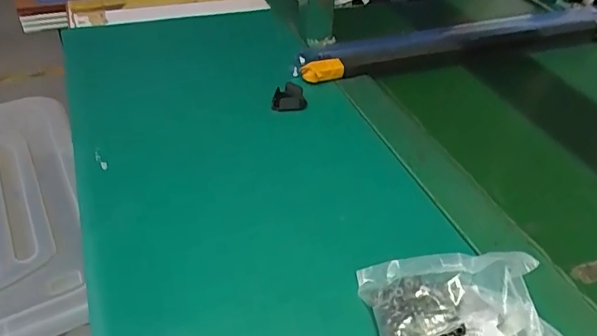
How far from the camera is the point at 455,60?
643 mm

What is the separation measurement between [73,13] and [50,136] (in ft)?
1.422

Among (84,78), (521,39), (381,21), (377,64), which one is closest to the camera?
(377,64)

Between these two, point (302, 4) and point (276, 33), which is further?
point (276, 33)

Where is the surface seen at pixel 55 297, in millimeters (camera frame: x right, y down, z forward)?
(-381, 203, 746)

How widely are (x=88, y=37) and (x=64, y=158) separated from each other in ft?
1.370

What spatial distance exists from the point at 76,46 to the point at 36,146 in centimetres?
37.7

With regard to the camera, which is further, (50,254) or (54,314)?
(50,254)

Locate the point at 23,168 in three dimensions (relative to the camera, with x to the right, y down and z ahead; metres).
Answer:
(-0.551, 0.002, 0.952)

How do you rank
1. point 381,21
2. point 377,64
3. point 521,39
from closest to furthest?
point 377,64 → point 521,39 → point 381,21

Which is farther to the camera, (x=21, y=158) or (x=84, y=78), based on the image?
(x=21, y=158)

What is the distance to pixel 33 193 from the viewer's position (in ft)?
3.046

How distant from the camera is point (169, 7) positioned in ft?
2.284

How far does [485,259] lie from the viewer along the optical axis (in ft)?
1.064

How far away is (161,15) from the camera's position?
701 mm

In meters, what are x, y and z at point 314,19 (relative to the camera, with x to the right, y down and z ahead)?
(0.022, -0.206, 0.662)

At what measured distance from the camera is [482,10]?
3.195 feet

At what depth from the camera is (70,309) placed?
28.71 inches

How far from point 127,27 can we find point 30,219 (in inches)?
17.72

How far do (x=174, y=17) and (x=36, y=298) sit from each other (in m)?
0.483

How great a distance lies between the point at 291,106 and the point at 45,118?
0.728m

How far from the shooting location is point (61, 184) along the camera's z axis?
930mm

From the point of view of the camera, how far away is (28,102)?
1.082 metres
